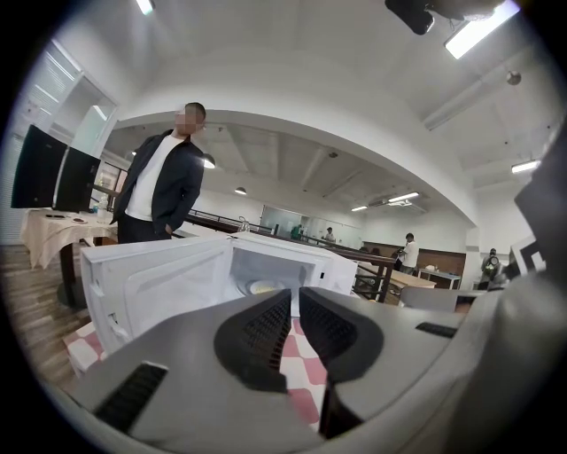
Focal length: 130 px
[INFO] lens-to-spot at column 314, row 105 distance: 1.21 m
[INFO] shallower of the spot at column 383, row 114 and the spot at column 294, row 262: the spot at column 294, row 262
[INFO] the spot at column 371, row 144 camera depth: 1.26 m
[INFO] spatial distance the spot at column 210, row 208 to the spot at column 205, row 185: 0.91 m
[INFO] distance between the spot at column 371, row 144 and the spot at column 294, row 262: 1.56 m
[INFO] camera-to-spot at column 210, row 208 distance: 4.30 m
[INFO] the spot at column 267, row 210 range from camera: 4.58 m
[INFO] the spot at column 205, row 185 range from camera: 4.30 m
